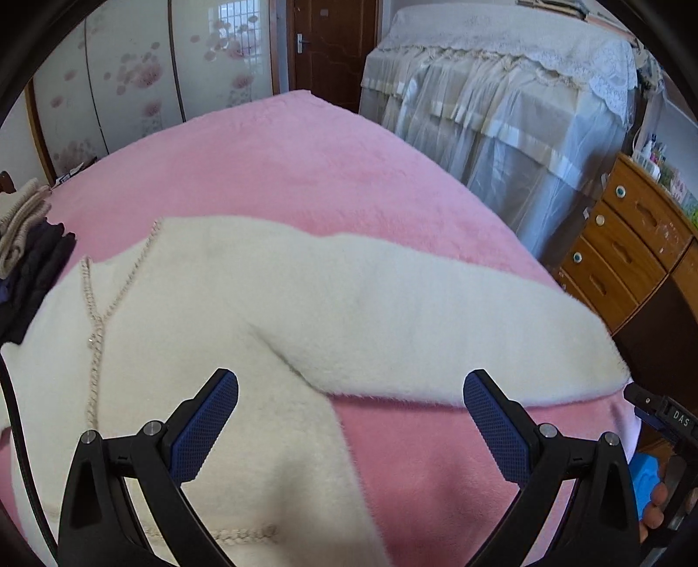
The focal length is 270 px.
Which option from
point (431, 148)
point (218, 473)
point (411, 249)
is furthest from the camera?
point (431, 148)

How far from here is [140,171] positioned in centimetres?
56.7

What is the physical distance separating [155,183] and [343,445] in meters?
0.667

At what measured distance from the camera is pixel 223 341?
0.746ft

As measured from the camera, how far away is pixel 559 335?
9.12 inches

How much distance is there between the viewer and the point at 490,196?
0.891 metres

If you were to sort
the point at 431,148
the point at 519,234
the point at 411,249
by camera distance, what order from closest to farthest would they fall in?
the point at 411,249 → the point at 519,234 → the point at 431,148

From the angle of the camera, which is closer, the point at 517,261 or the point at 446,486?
the point at 446,486

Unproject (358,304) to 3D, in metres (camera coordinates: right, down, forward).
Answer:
(0.011, 0.007, 0.250)

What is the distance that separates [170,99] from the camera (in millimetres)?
1246

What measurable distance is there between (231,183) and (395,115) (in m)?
1.132

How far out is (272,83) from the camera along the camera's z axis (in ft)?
4.990

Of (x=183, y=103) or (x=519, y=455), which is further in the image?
(x=183, y=103)

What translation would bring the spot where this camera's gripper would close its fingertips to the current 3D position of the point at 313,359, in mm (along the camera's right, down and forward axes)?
(-27, 17, 86)

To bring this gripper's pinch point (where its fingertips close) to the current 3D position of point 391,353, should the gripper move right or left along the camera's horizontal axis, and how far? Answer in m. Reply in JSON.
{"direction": "right", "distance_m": 0.038}

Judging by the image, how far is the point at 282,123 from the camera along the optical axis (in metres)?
0.682

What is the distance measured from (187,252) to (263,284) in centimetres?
14.0

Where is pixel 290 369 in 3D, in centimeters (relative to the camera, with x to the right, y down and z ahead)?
(-4.7, 6.2, 21.9)

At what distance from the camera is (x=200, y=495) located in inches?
5.76

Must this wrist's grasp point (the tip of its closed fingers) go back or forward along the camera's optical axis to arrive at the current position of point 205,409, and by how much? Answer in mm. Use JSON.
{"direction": "back", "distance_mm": 50}

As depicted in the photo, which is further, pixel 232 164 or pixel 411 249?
pixel 232 164

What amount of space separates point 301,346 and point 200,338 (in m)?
0.103

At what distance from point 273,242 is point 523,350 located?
0.980ft

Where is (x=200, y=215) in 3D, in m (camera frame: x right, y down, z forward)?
(-0.234, -0.129, 0.373)

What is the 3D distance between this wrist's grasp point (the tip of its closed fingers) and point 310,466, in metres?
0.104

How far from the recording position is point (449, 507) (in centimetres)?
15.3

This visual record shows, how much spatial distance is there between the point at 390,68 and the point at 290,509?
1.775m
